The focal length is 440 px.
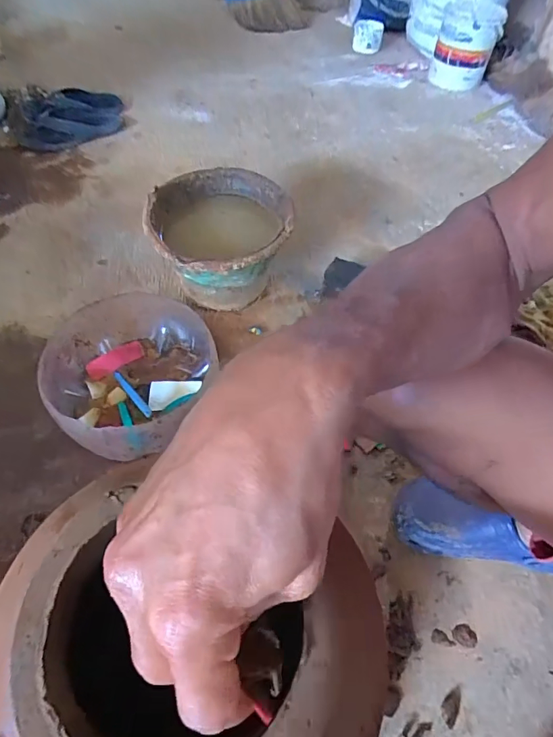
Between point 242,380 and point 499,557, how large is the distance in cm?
55.5

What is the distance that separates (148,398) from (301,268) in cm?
40.4

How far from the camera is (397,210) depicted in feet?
3.35

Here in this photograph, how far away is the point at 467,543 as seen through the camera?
56.7 cm

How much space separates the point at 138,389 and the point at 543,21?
1493 mm

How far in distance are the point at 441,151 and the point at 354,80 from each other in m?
0.50

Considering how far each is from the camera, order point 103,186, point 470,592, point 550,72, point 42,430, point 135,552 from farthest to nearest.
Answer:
point 550,72 → point 103,186 → point 42,430 → point 470,592 → point 135,552

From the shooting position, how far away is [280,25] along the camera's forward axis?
5.700ft

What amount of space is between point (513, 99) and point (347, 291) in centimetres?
142.9

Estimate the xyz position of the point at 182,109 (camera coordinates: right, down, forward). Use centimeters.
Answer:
(-28.8, -79.2, 134.1)

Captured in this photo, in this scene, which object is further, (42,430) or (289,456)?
(42,430)

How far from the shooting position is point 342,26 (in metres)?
1.65

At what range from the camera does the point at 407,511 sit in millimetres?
590

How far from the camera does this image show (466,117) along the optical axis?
124.1 centimetres

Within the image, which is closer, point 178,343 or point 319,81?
point 178,343

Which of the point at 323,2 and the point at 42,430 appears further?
the point at 323,2

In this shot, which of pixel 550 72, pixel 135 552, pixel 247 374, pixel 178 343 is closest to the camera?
pixel 135 552

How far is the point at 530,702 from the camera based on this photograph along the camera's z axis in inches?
20.23

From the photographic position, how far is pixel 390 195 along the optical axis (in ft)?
3.42

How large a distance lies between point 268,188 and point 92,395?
48.2 centimetres

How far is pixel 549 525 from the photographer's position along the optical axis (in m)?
0.40

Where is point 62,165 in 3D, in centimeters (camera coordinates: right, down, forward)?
(-53.7, -51.0, 110.1)

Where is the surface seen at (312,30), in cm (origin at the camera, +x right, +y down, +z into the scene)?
(12.9, -120.9, 156.9)
